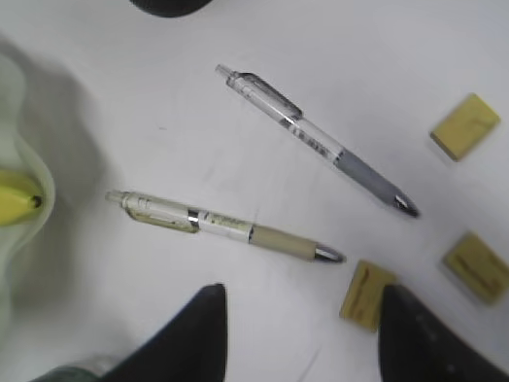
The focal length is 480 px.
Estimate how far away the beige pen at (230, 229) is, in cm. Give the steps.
True size ≈ 14.7 cm
Opposite edges: (108, 199), (344, 258)
Apparent size = √((344 - 108)² + (258 - 199)²) = 243 px
Depth = focal length × true size / apparent size = 480 × 14.7 / 243 = 29.0 cm
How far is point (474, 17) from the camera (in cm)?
27.6
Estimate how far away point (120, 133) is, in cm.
29.6
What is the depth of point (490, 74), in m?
0.271
